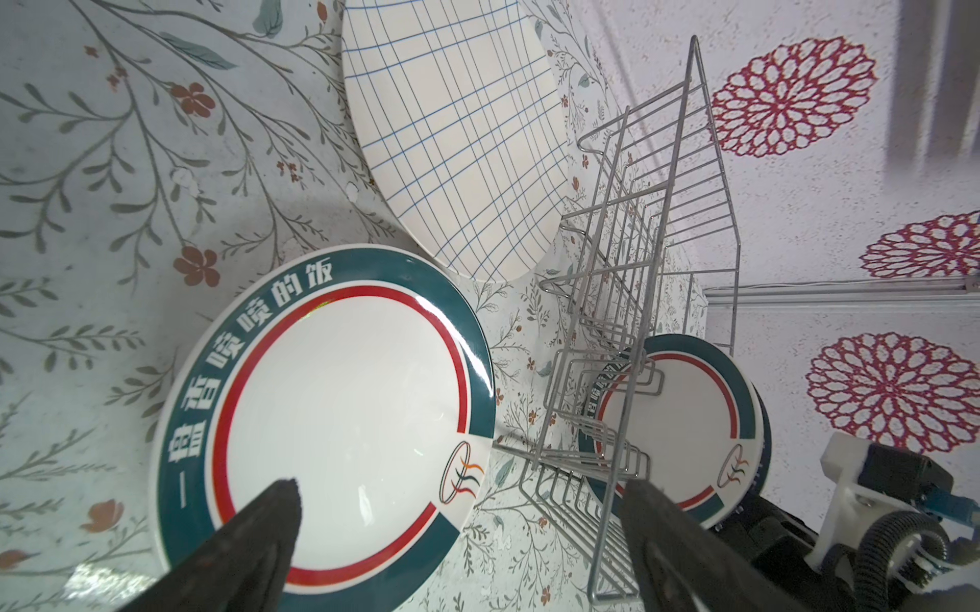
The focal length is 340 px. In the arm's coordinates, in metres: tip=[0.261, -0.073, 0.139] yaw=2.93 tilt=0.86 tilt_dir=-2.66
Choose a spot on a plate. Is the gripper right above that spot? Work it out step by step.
Plate: at (335, 381)
Going straight down, the gripper lands at: (304, 412)
Gap right in the image ≈ 0.016 m
Gap up in the image ≈ 0.014 m
Image right, in the arm's axes = (cos(yaw), sin(yaw)) = (cos(2.93), sin(2.93)) = (-0.978, 0.210)
Image up, in the arm's axes = (-sin(yaw), cos(yaw)) = (-0.210, -0.978)
Move = gap right × image right + gap up × image up = 0.016 × (-0.978, 0.210) + 0.014 × (-0.210, -0.978) = (-0.019, -0.010) m
New position = tip + move = (0.261, -0.073) + (-0.019, -0.010) = (0.242, -0.083) m
Distance to move = √((-0.019)² + (-0.010)²) = 0.021 m
Lined up (within 0.02 m)? 0.021 ≥ 0.02, so no
